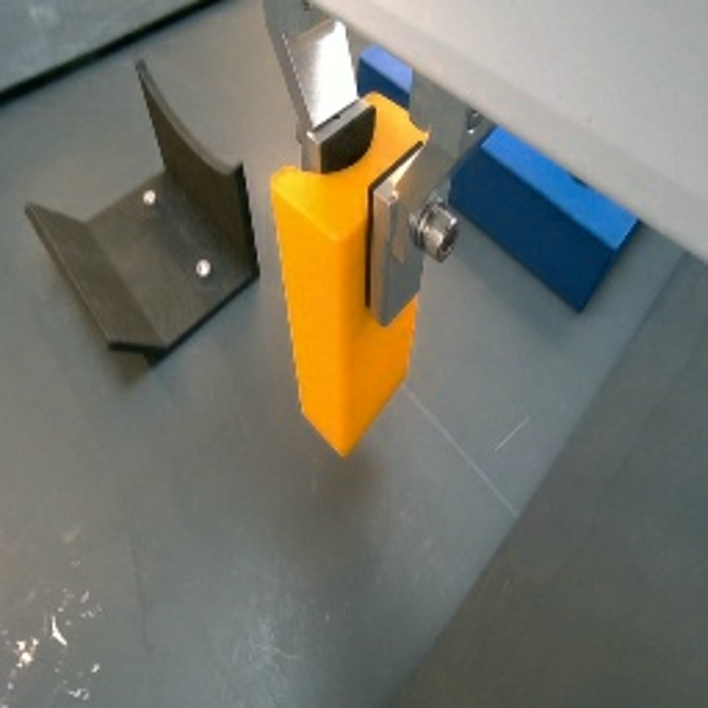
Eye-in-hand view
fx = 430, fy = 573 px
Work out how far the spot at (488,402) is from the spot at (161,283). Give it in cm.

Approximately 23.1 cm.

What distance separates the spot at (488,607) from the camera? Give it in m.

Approximately 0.207 m.

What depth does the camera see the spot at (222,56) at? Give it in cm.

Approximately 44.0 cm.

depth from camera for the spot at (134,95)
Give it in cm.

Approximately 40.9 cm.

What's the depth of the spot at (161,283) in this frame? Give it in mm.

Approximately 303 mm.

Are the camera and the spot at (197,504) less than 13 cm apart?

No.

